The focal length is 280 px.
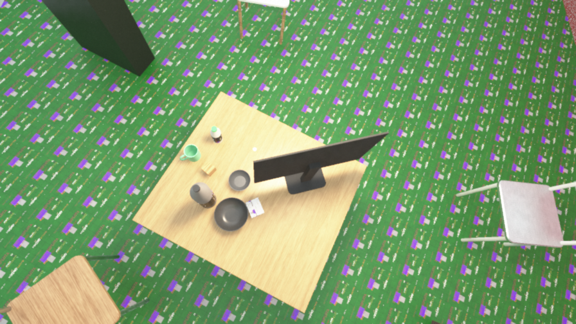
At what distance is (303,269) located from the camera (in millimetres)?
1409

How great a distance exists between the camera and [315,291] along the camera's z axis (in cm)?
205.5

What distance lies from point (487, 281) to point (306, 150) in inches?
85.02

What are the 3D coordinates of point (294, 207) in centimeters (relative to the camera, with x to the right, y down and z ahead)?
(3.3, 25.0, 149.8)

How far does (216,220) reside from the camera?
1.402 m

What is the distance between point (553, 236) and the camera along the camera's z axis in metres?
1.898

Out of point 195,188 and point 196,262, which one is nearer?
point 195,188

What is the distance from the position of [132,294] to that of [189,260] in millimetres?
423

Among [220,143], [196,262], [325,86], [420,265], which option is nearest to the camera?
[220,143]

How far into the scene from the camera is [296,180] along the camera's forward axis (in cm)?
153.4

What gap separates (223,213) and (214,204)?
0.065 m

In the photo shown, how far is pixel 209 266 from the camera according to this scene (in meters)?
2.027

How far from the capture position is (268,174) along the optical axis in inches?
50.27

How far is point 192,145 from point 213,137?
0.396 feet

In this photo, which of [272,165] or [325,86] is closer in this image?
[272,165]

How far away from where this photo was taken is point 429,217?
2.324 m

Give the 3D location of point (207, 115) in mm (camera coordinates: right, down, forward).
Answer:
(-467, -272, 1604)
